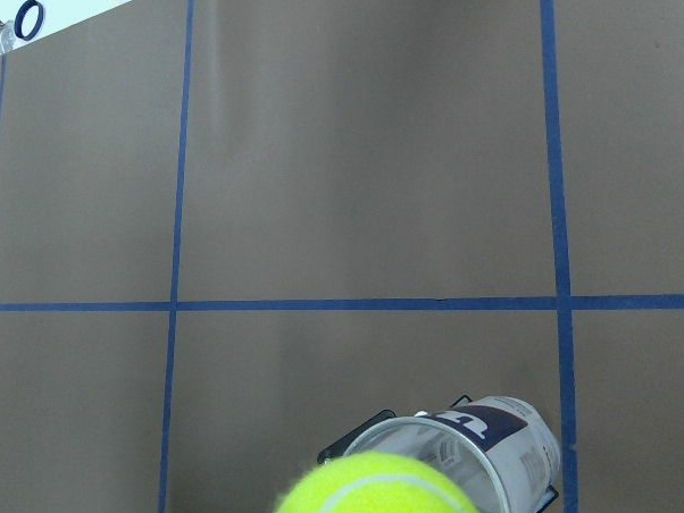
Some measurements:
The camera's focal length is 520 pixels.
| larger camera distance point [134, 339] or point [608, 78] | point [134, 339] |
| point [324, 72] observed depth | 524 mm |
| measured distance point [608, 78] to point [651, 75] | 28 mm |
| camera depth of point [651, 75] | 385 mm |
| camera depth of point [498, 66] | 441 mm |
| point [392, 16] depth from viewpoint | 495 mm |
| point [113, 42] camera depth | 694 mm |
